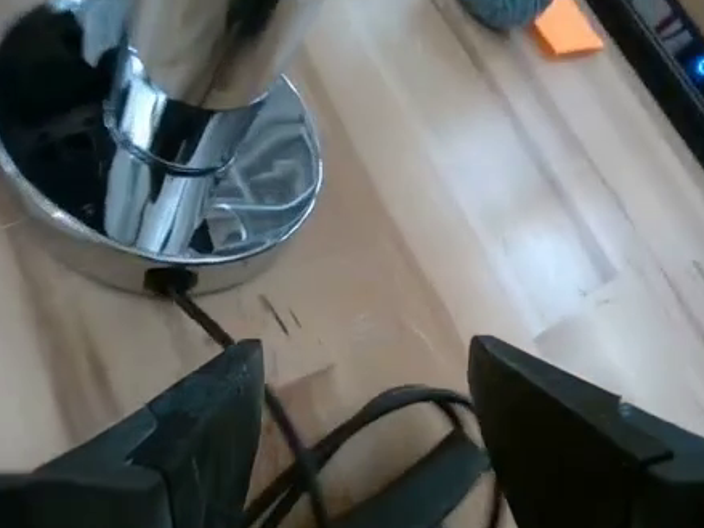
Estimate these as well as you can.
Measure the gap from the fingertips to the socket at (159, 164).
8.1 cm
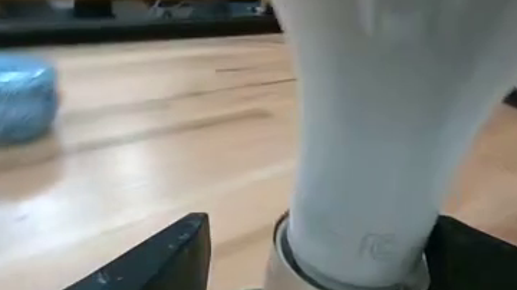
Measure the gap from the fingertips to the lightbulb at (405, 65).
5.4 cm
